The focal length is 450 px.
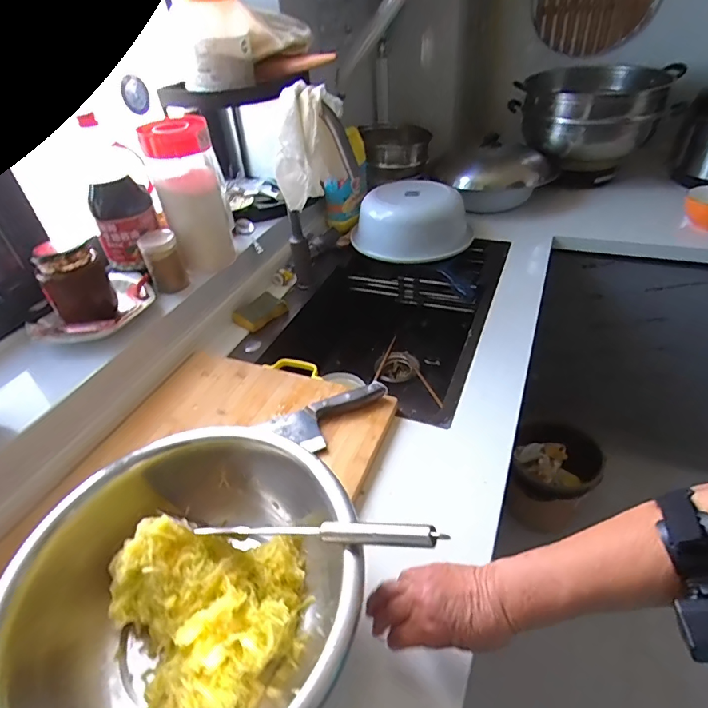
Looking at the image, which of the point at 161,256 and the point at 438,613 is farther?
the point at 161,256

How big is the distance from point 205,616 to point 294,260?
75.4cm

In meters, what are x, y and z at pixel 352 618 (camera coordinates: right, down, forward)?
(-0.002, 0.231, 0.392)

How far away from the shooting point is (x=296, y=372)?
805mm

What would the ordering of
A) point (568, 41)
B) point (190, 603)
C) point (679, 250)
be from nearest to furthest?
point (190, 603) < point (679, 250) < point (568, 41)

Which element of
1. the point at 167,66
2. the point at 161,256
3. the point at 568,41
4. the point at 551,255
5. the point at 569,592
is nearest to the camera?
the point at 569,592

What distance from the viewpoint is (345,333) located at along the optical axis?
1.15m

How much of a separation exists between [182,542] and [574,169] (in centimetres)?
136.6

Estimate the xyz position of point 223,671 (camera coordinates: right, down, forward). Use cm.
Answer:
(-12.0, 29.1, 41.2)

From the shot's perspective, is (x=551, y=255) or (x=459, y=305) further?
(x=551, y=255)

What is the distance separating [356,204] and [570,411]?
98.7cm

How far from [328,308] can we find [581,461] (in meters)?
0.92

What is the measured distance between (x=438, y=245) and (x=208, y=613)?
95.3 centimetres

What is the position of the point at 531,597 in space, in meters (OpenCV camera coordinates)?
(0.148, 0.204, 0.376)

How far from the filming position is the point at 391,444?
26.37 inches

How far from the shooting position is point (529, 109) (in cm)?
129.3

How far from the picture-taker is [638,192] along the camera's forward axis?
1.19 meters

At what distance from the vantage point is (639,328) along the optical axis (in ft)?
4.19

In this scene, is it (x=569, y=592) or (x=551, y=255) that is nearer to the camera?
(x=569, y=592)

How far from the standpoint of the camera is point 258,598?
0.46 m

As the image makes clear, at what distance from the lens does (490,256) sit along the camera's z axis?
1.16m

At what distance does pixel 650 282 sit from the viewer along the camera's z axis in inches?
45.56

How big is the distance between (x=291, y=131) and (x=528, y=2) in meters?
1.03
